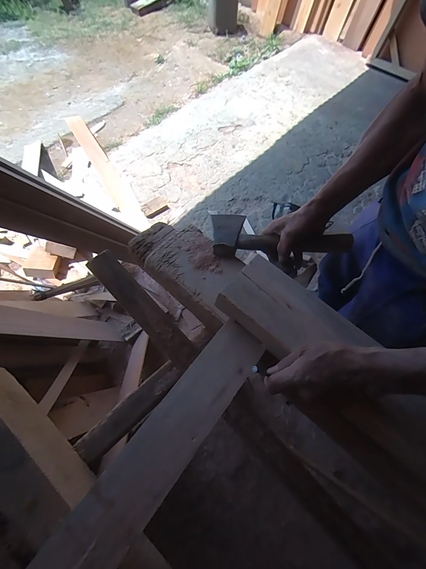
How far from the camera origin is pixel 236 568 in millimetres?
802

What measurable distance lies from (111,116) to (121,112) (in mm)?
103

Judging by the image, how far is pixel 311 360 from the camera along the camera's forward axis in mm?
351

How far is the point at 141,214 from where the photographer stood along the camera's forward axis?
150.4 centimetres

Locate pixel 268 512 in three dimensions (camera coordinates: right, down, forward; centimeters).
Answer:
(18.3, 75.7, 89.5)

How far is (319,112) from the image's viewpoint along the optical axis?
6.654 feet

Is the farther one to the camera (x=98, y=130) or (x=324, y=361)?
(x=98, y=130)

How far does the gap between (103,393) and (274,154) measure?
169.6cm

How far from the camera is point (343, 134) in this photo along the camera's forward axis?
193.2cm

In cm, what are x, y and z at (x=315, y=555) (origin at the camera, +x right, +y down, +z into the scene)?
(31.2, 82.1, 81.8)

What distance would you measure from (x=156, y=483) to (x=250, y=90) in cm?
255.8

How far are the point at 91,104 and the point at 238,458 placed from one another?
2569mm

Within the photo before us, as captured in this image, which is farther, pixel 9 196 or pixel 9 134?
pixel 9 134

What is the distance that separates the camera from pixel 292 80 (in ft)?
7.250

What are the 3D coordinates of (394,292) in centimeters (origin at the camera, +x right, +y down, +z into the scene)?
(32.0, 1.5, 47.5)

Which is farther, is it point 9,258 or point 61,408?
point 9,258

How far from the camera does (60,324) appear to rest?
854 millimetres

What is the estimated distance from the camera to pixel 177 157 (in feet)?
5.653

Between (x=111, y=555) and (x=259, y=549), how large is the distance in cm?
77.1

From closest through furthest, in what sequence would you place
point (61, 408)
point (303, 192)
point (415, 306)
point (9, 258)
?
point (415, 306) → point (61, 408) → point (9, 258) → point (303, 192)

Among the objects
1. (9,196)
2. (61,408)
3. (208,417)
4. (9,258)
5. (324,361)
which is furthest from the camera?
(9,258)

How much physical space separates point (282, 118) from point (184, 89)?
3.038 feet

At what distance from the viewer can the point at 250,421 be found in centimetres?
56.2
